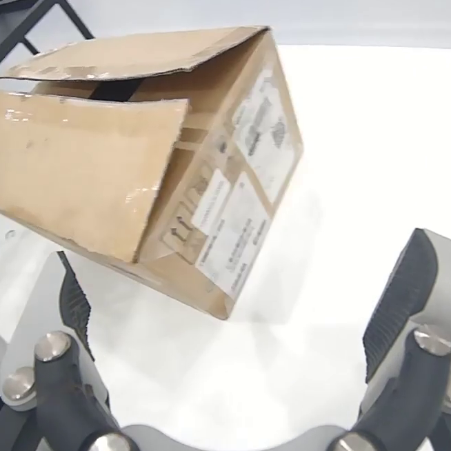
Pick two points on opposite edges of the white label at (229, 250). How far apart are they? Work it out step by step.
Actual size ≈ 10.0 cm
Edges: (214, 283), (256, 192)
Size in pixels = √((256 - 214)² + (283 - 192)²) = 100 px
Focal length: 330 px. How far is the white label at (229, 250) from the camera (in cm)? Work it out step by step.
Depth = focal length · actual size / size in pixels = 330 · 10.0 / 100 = 33.0 cm
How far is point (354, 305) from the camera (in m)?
0.318
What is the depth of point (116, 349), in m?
0.387
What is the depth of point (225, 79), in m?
0.275
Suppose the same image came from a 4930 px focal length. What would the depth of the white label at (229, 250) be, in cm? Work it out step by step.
Depth = focal length · actual size / size in pixels = 4930 · 10.0 / 100 = 493.0 cm
